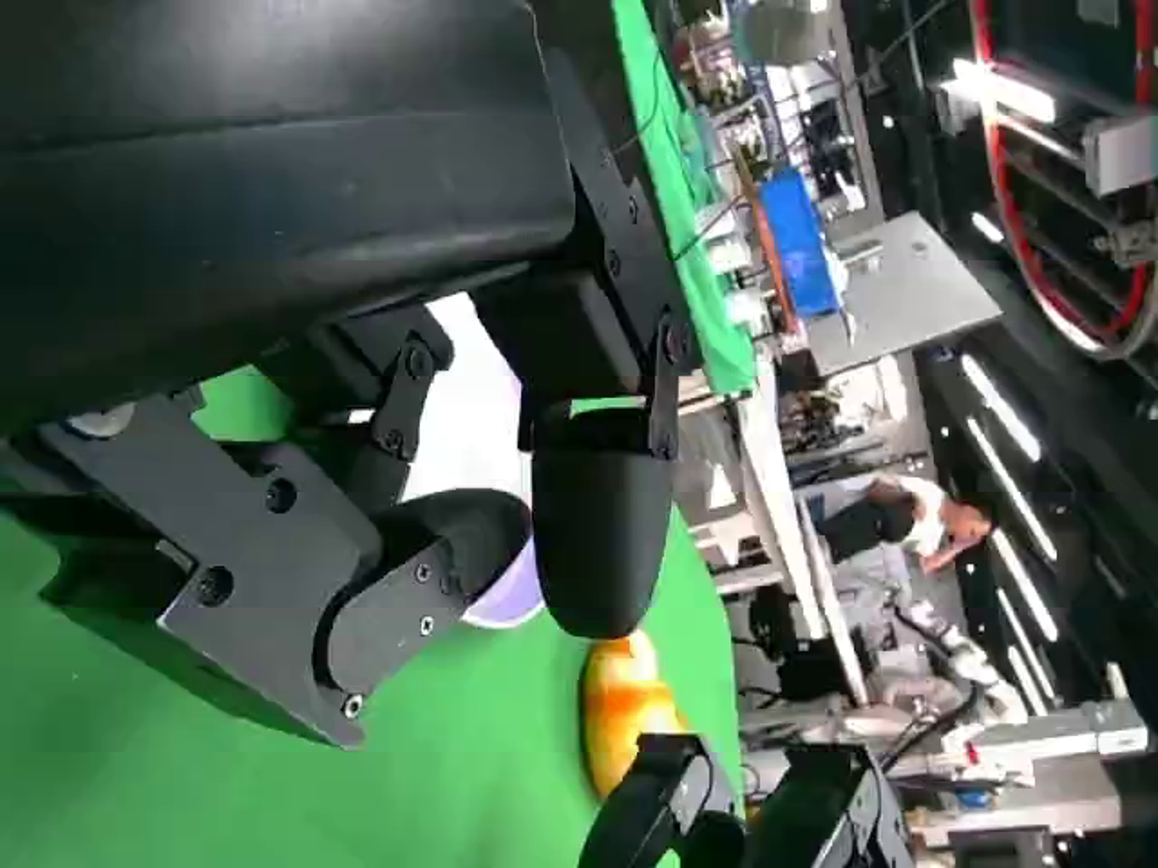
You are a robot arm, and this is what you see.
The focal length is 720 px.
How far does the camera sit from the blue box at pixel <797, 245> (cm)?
~117.2 centimetres
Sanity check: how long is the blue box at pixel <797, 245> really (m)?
~0.251 metres
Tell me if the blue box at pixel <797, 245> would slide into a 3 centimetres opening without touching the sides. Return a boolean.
False
